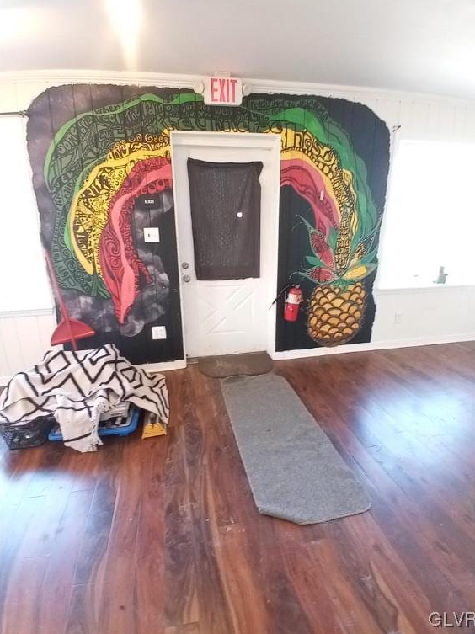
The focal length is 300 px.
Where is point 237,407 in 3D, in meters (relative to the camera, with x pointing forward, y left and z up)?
(2.35, 0.00, -0.70)

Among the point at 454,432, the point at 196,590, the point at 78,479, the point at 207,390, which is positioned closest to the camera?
the point at 196,590

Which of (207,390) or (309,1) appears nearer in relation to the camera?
(309,1)

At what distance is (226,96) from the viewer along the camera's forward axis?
2334mm

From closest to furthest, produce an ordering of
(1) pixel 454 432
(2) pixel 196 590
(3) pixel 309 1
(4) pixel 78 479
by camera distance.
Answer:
(2) pixel 196 590
(3) pixel 309 1
(4) pixel 78 479
(1) pixel 454 432

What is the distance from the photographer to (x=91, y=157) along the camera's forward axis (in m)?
2.35

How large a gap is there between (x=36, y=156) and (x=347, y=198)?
2624 millimetres

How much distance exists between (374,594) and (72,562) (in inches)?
49.0

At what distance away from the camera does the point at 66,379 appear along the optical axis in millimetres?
2130

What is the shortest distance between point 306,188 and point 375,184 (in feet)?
2.37

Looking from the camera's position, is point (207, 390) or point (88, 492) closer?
point (88, 492)

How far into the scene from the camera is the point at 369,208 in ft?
9.52

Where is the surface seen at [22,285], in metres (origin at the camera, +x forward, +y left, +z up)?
(2.61, 1.86, 0.27)

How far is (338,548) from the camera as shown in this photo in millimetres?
1336

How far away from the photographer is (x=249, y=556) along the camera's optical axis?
1.31 metres

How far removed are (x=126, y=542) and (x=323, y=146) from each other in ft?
10.2

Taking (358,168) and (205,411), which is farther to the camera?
(358,168)

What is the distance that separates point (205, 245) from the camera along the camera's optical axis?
2.80 metres

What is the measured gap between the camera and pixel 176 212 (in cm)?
259

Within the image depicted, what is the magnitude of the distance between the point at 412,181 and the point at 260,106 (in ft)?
5.66

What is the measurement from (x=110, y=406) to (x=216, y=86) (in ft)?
8.15

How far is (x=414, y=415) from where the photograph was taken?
2.24m

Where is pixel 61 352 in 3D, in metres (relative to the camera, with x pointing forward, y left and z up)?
(2.22, 1.29, -0.26)
